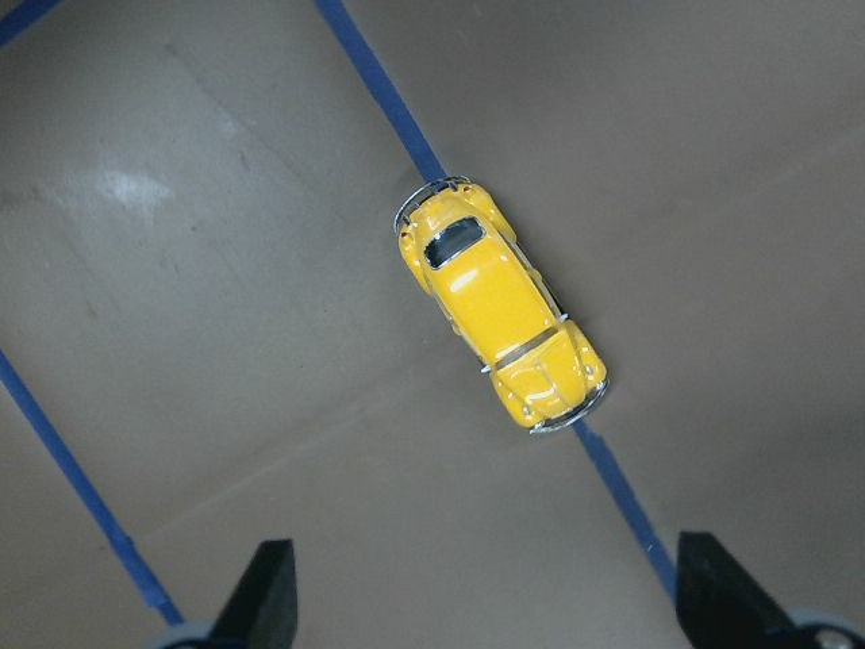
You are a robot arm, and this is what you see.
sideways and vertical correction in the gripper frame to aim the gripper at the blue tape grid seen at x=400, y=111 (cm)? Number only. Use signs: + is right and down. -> (-3, -14)
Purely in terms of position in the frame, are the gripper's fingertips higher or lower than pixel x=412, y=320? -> lower
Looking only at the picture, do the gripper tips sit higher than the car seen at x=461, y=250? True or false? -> false
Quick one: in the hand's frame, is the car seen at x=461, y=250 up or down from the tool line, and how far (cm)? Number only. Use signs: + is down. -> -8
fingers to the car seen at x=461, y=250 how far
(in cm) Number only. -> 13
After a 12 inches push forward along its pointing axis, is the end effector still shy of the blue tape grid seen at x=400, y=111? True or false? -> false
